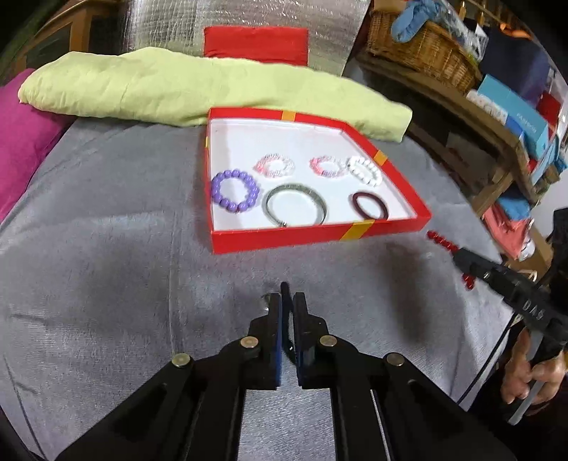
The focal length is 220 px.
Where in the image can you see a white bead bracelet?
(355, 165)

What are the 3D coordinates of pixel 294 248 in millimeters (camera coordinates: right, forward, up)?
(9, 197, -4)

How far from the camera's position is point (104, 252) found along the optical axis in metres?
0.15

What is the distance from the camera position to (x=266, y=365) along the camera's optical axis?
0.07m

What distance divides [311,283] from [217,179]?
0.476 ft

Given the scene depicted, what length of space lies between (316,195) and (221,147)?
146mm

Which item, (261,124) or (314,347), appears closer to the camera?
(314,347)

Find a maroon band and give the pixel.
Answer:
[355,202]

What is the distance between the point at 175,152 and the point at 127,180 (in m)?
0.08

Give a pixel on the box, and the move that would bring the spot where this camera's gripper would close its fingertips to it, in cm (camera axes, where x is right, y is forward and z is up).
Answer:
(320, 238), offset (3.4, 6.8, 3.9)

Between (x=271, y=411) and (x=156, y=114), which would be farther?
(x=156, y=114)

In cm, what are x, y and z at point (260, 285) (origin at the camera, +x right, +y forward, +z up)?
(-1.8, 16.9, -3.3)

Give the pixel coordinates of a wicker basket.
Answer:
(426, 50)

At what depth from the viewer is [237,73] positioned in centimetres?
30.4

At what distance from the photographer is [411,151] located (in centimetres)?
48.0

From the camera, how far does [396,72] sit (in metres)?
0.54

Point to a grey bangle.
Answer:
(295, 186)

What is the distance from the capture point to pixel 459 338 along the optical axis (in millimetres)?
172

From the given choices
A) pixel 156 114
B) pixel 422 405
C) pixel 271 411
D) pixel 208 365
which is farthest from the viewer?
pixel 156 114

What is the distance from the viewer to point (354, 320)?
0.542ft

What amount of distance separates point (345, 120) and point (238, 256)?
0.37 meters

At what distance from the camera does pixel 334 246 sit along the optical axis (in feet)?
0.68

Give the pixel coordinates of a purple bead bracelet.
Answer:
(217, 188)
